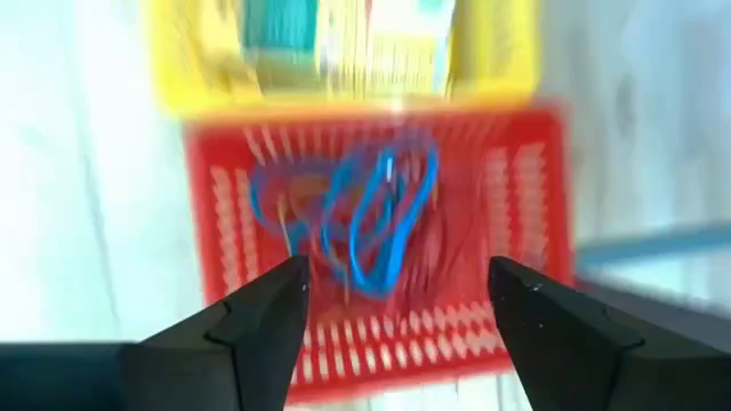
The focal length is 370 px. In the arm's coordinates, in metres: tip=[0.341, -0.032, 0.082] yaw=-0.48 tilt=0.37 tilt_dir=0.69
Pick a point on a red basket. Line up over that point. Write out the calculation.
Red basket: pixel (377, 352)
Spot straight below the gripper: (362, 240)
Offset right in the image ≈ 0.004 m
Offset up in the image ≈ -0.049 m
Image right, in the arm's axes = (cos(yaw), sin(yaw)) = (cos(-0.48), sin(-0.48)) = (0.887, -0.462)
Image up, in the arm's axes = (-sin(yaw), cos(yaw)) = (0.462, 0.887)
Move = offset right * image right + offset up * image up = 0.004 * (0.887, -0.462) + (-0.049) * (0.462, 0.887) = (-0.019, -0.045) m
New position = tip + move = (0.341, -0.032) + (-0.019, -0.045) = (0.322, -0.077) m
Length of the move = sqrt((-0.019)^2 + (-0.045)^2) = 0.049 m
Lined up already (within 0.02 m)? 0.049 >= 0.02, so no
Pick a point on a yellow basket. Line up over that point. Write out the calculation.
Yellow basket: pixel (493, 50)
Spot straight below the gripper: (362, 240)
Offset right in the image ≈ 0.057 m
Offset up in the image ≈ 0.089 m
Image right, in the arm's axes = (cos(yaw), sin(yaw)) = (cos(-0.48), sin(-0.48)) = (0.887, -0.462)
Image up, in the arm's axes = (-sin(yaw), cos(yaw)) = (0.462, 0.887)
Move = offset right * image right + offset up * image up = 0.057 * (0.887, -0.462) + 0.089 * (0.462, 0.887) = (0.092, 0.053) m
New position = tip + move = (0.341, -0.032) + (0.092, 0.053) = (0.433, 0.021) m
Length of the move = sqrt(0.092^2 + 0.053^2) = 0.106 m
Lined up already (within 0.02 m)? 0.106 >= 0.02, so no
